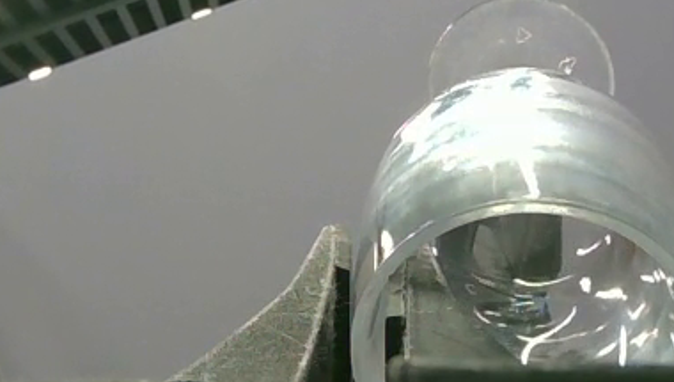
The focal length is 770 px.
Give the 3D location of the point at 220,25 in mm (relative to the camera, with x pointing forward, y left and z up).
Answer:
(911, 134, 194)

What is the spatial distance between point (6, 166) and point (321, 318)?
0.878 metres

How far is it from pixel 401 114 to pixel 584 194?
78.7cm

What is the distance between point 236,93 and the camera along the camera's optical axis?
90.3cm

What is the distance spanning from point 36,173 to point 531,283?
84.2 centimetres

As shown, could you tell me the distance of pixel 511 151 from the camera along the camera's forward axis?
12.6 centimetres

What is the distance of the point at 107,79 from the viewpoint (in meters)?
0.906

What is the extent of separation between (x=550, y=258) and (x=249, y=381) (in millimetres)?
75

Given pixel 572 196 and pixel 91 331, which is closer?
pixel 572 196

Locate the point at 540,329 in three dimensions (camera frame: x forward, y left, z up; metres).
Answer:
(0.137, -0.037, -0.025)

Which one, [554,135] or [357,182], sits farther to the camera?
[357,182]

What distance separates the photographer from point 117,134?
89.9 centimetres

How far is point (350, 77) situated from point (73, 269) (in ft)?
1.229

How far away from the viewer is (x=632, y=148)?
0.435 ft

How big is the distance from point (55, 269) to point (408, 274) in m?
0.835

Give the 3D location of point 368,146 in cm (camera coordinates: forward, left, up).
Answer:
(89.5, -3.8, 5.2)

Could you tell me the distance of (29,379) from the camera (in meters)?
0.872

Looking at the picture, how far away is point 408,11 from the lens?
0.909m

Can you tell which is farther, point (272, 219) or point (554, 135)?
point (272, 219)

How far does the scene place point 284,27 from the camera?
0.910 m

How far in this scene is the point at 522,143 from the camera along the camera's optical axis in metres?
0.127
